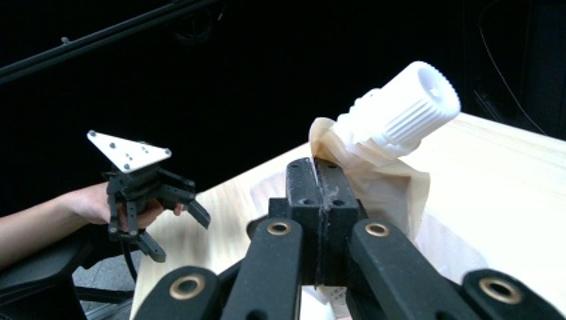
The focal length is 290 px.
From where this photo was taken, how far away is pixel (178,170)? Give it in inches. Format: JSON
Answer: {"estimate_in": 45.3}
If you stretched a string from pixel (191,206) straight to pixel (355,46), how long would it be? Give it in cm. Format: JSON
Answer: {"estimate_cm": 99.2}
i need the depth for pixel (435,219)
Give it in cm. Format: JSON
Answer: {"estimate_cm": 22.7}
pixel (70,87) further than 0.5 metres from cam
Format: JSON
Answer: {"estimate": true}
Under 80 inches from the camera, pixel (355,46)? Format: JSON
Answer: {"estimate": true}
